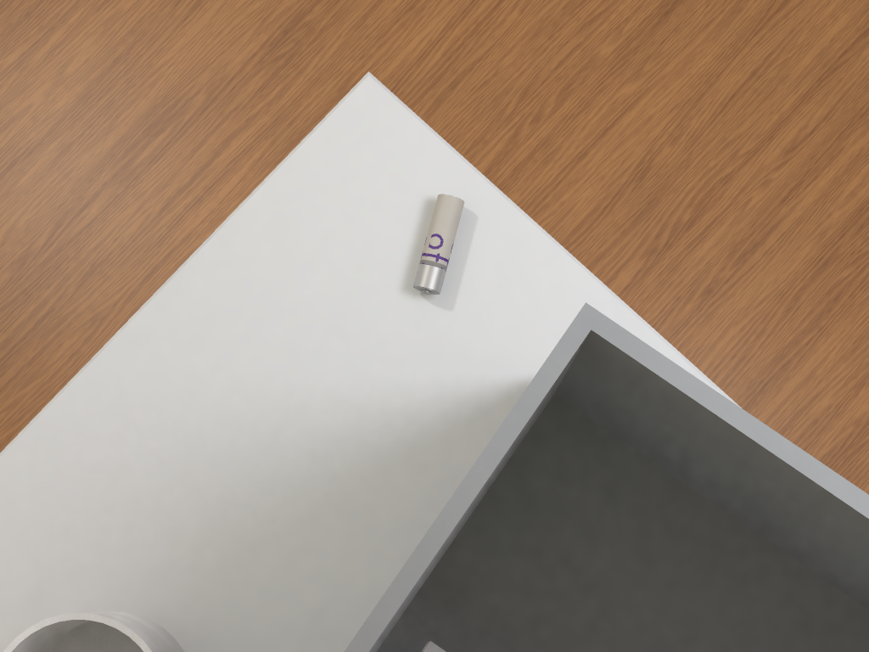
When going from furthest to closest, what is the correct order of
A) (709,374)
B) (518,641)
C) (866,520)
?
(709,374)
(518,641)
(866,520)

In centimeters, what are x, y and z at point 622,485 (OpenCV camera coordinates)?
(9.5, 8.0, 89.2)

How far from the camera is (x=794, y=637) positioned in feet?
2.889

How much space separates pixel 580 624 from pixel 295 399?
183mm

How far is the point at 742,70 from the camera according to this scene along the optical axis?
5.186 feet

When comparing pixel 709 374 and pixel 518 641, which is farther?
pixel 709 374

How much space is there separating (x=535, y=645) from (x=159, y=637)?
185mm

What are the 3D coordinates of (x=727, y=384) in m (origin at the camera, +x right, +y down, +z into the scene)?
(0.255, 0.051, 1.538)

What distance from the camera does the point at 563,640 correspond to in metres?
0.881

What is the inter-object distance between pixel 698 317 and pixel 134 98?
21.11 inches

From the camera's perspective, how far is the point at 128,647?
0.879 metres

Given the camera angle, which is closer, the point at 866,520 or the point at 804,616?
the point at 866,520

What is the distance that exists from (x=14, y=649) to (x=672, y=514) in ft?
1.073

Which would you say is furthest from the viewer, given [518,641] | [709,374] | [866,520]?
[709,374]

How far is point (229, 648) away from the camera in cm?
88.3

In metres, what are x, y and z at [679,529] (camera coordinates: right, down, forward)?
(0.123, 0.102, 0.889)

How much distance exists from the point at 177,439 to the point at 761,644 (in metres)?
0.311

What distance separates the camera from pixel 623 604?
88.3cm

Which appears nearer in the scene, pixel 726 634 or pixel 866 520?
pixel 866 520

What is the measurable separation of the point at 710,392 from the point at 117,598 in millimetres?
354

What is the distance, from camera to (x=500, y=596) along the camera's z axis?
884 millimetres

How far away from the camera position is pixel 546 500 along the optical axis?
891 millimetres

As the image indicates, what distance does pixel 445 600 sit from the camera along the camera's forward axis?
0.884 metres
